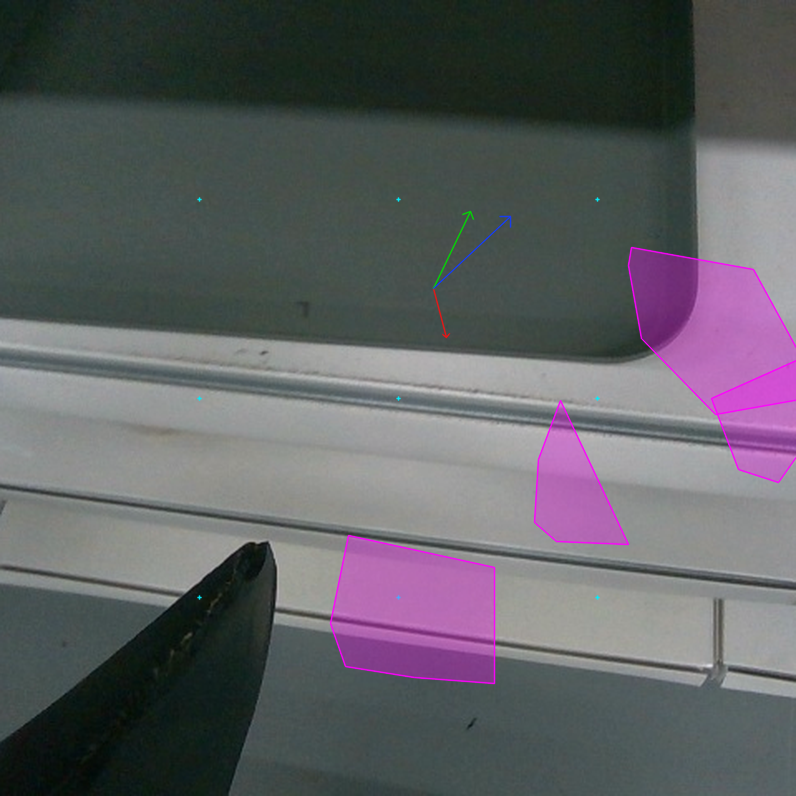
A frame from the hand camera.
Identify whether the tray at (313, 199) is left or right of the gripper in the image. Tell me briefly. That's left.
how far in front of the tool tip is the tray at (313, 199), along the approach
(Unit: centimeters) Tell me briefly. It's 21.4 centimeters.
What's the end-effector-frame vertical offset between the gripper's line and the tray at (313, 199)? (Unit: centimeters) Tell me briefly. Roughly 0.5 centimeters up.
